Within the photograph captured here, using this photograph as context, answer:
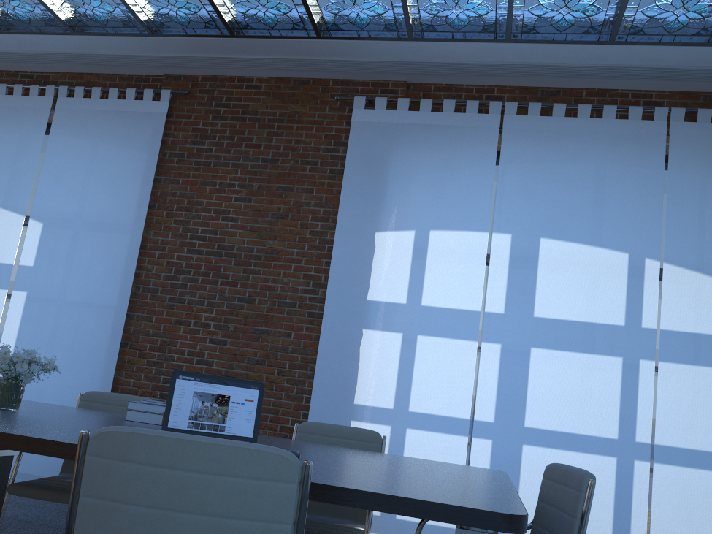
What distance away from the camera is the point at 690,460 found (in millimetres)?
4704

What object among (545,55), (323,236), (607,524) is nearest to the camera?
(607,524)

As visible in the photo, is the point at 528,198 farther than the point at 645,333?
Yes

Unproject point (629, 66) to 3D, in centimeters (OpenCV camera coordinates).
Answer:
(219, -160, 522)

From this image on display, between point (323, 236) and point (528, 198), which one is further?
point (323, 236)

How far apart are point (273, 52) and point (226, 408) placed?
13.1 ft

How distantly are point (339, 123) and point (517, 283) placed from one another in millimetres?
2186

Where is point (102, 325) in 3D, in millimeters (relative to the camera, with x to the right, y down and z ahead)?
(-2295, 530, 5869)

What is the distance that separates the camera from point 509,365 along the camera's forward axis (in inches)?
201

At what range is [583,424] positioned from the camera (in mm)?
4903

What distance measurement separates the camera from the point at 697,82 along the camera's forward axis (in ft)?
17.5

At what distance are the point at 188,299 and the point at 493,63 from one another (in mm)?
3346

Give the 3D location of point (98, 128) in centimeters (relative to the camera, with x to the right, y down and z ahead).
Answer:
(-250, -134, 637)

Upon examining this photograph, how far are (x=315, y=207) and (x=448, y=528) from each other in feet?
9.56

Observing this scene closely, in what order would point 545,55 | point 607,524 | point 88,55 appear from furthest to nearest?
1. point 88,55
2. point 545,55
3. point 607,524

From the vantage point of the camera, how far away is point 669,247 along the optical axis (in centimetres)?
509

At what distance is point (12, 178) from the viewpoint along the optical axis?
6426mm

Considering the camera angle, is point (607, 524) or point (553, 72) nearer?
point (607, 524)

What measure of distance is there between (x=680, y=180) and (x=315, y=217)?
10.0ft

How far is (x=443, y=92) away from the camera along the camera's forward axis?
19.3ft

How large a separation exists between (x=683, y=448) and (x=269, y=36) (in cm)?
464

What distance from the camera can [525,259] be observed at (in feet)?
17.3

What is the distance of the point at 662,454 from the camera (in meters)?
4.75
